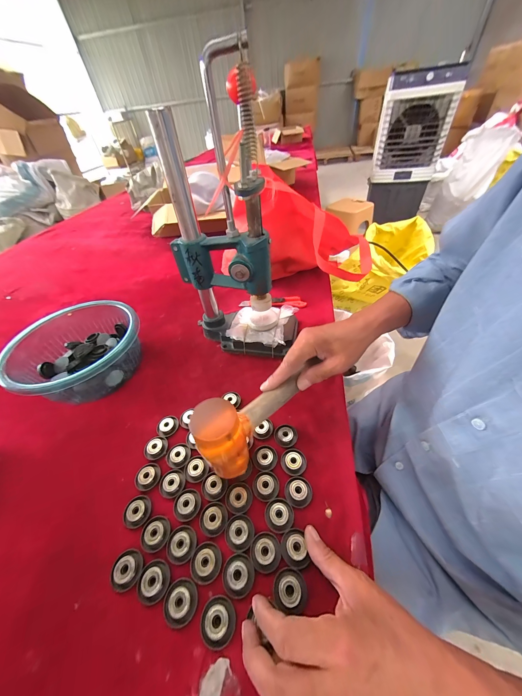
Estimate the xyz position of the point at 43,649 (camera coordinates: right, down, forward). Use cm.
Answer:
(-20.6, 28.4, 22.7)

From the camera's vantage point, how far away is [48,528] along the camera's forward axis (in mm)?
296

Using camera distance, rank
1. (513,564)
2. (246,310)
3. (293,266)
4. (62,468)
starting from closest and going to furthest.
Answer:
(513,564)
(62,468)
(246,310)
(293,266)

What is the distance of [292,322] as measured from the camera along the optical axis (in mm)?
484

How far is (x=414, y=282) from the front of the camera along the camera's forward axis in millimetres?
341

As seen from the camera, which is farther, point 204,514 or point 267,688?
point 204,514

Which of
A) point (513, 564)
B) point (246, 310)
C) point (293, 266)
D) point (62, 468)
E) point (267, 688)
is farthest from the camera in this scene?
point (293, 266)

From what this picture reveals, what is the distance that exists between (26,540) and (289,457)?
0.335 metres

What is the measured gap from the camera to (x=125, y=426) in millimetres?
377

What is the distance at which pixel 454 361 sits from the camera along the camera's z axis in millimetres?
267

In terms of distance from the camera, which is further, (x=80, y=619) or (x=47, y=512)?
(x=47, y=512)

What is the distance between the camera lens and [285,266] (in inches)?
26.56

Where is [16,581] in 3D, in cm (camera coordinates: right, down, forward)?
(-26.9, 25.5, 26.3)

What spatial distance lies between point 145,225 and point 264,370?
103.7cm

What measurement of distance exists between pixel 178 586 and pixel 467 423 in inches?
13.46

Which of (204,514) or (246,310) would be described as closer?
(204,514)

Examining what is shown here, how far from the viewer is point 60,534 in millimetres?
291

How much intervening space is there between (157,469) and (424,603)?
0.382 m

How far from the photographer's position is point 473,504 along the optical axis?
0.238 metres

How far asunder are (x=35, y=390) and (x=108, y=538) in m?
0.224

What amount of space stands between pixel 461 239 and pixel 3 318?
99.8cm

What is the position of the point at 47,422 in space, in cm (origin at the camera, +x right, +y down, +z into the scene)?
(-35.5, 12.1, 39.3)

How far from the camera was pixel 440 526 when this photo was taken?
1.009 feet
